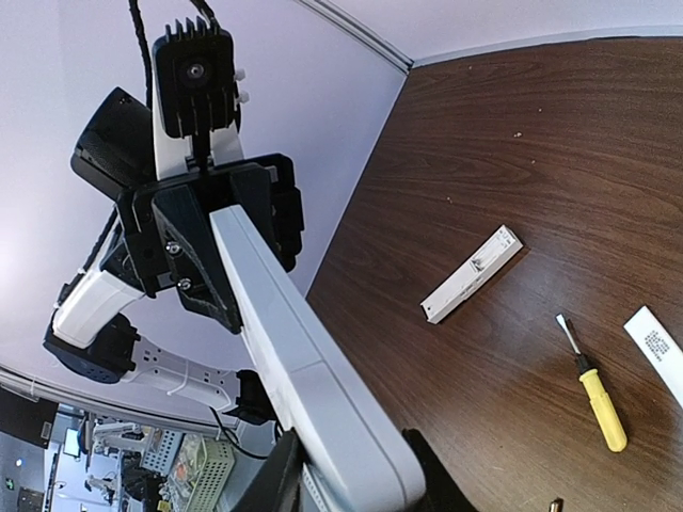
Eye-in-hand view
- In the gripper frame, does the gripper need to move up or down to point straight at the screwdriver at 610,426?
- Down
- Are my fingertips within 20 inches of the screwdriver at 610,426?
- Yes
